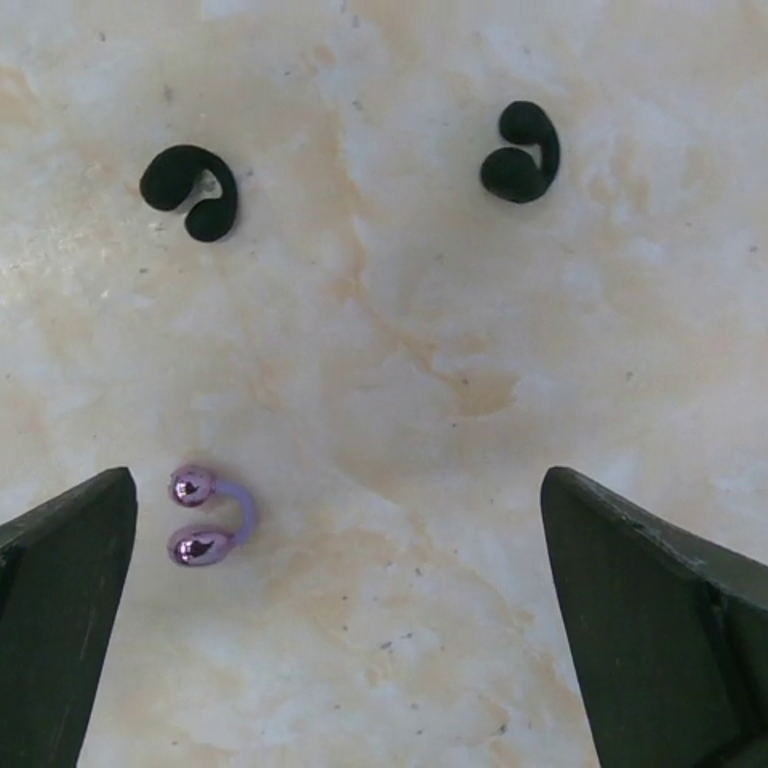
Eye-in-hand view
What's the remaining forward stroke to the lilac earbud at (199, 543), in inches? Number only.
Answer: 0.8
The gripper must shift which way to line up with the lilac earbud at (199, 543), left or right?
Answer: left
